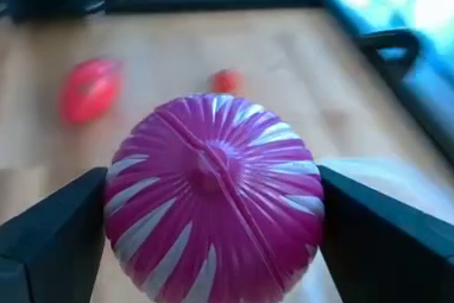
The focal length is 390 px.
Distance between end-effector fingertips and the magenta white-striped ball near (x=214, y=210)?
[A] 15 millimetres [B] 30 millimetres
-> [B] 30 millimetres
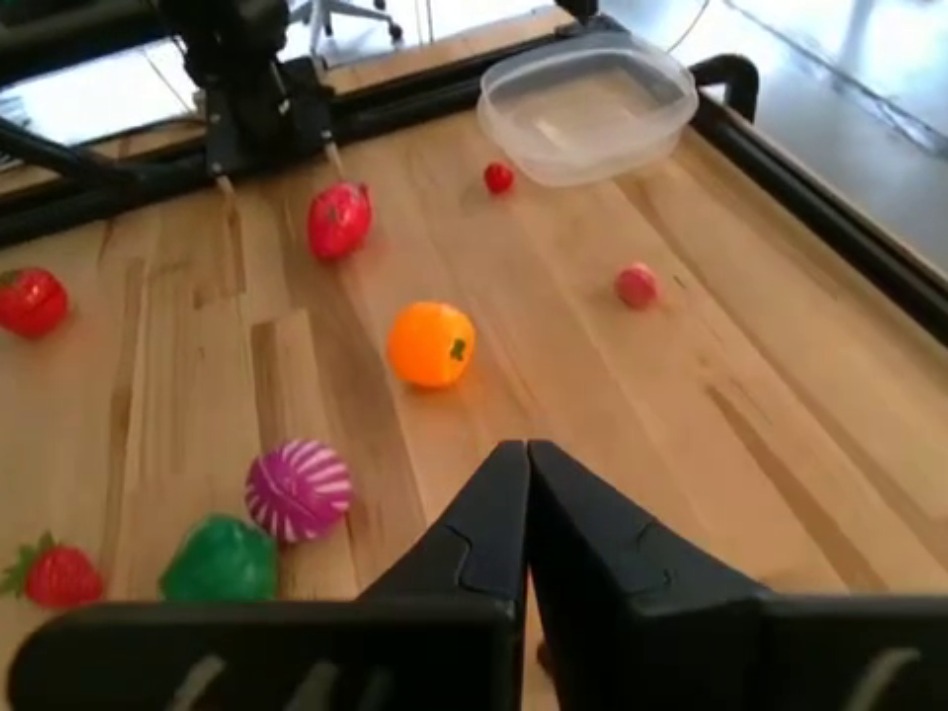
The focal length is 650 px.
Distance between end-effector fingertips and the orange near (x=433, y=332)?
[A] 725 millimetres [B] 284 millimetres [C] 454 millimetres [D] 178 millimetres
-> [B] 284 millimetres
